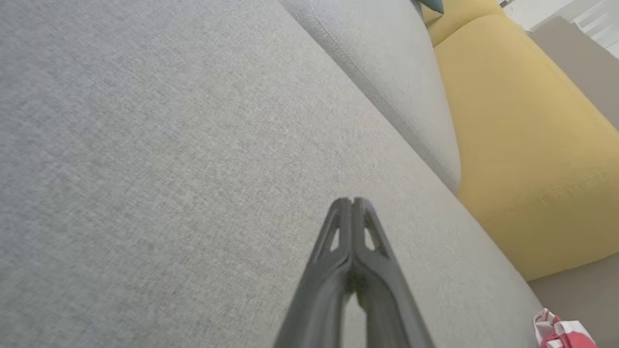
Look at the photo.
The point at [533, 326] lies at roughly 0.470 meters from the camera.
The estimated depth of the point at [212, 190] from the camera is 0.186 meters.
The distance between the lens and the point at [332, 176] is 0.268 meters.
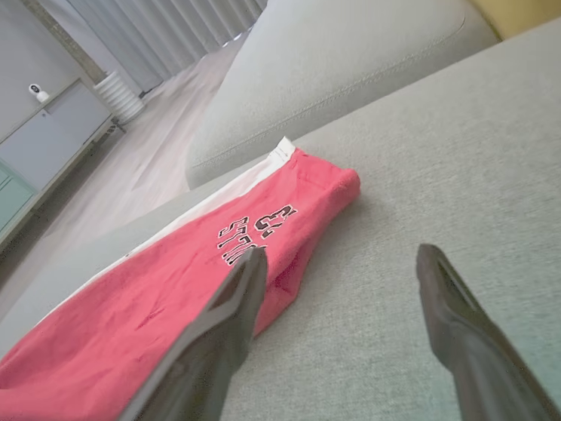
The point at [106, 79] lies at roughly 3.292 meters from the camera.
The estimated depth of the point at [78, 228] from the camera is 2.054 meters.
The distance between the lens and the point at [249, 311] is 0.090 meters.
